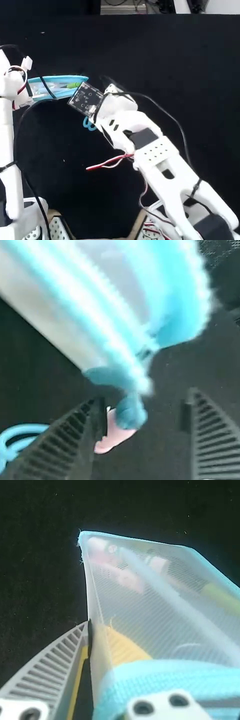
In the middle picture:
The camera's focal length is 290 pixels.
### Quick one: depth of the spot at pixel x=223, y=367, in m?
Approximately 0.320 meters.

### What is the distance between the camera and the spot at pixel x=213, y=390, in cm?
Approximately 30.0 centimeters.

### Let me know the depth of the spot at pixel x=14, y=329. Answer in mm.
Approximately 235 millimeters.

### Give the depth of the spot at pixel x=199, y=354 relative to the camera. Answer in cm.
Approximately 31.2 centimeters.

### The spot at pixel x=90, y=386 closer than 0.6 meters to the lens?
Yes.

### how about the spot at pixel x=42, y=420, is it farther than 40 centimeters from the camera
No.

